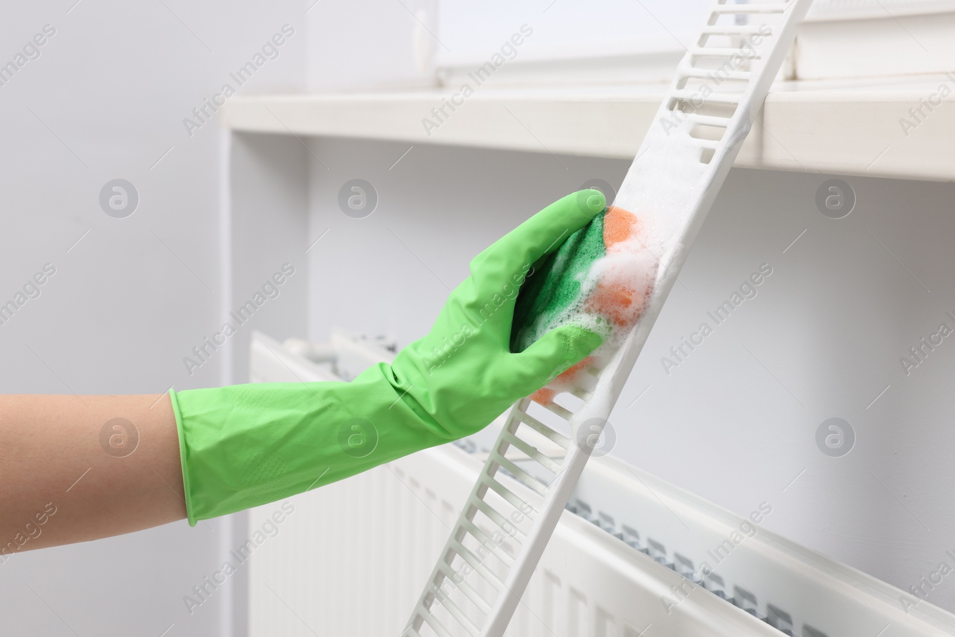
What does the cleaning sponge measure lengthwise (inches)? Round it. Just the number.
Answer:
4
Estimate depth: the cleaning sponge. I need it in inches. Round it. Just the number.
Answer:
25
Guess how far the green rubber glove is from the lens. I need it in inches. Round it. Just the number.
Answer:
26
